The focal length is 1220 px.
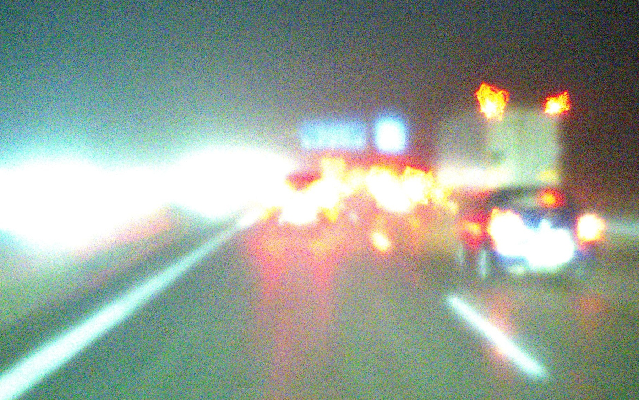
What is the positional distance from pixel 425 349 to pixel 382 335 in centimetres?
90

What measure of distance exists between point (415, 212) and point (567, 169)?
935 cm

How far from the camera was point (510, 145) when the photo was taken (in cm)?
4086

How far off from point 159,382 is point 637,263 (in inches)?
333

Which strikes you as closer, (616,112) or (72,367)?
(72,367)

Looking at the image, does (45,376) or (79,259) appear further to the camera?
(79,259)

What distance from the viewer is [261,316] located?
13.5 metres

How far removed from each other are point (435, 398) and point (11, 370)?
3428mm

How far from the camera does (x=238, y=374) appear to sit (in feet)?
31.1

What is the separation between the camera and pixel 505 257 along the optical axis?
52.2ft

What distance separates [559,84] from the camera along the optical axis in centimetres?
4079

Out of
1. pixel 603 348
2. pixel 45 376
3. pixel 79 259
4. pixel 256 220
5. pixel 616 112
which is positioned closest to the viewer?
pixel 45 376

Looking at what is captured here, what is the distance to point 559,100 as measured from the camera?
40.8 meters

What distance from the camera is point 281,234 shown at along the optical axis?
96.8ft

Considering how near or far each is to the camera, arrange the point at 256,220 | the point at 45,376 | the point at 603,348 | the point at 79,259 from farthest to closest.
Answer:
the point at 256,220 → the point at 79,259 → the point at 603,348 → the point at 45,376

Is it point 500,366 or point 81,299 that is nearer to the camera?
point 500,366

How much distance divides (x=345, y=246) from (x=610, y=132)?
1479 centimetres

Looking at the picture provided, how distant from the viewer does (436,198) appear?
49074mm

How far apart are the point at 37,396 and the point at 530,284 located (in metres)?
8.46

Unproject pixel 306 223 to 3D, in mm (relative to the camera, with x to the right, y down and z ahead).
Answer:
(-319, 551, 29323)

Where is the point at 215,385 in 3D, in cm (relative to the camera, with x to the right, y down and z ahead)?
(-76, 135, 891)

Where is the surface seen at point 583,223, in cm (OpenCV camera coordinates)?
(343, 31, 1580)

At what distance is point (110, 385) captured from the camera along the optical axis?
909cm
